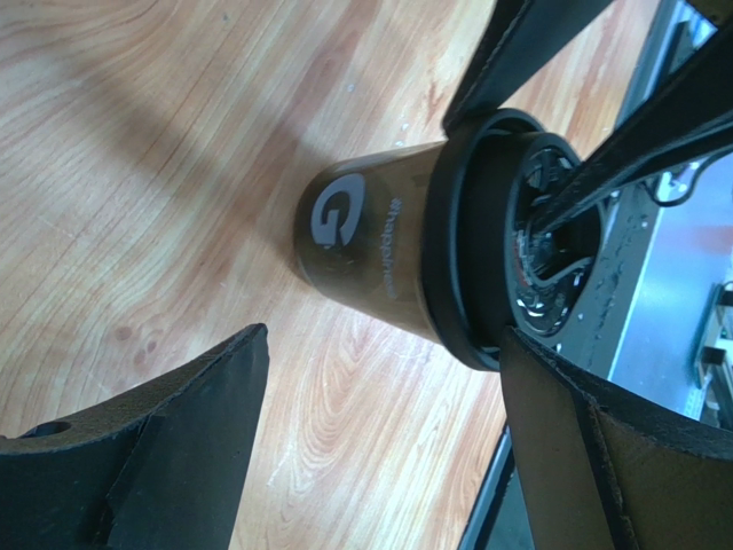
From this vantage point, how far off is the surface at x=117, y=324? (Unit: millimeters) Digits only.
176
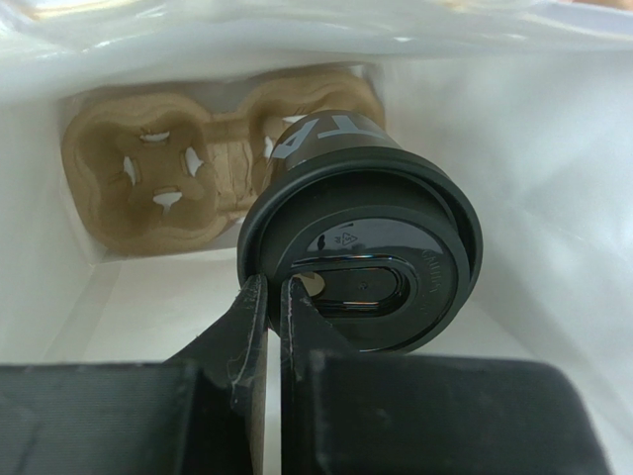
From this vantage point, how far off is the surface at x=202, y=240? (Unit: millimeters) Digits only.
319
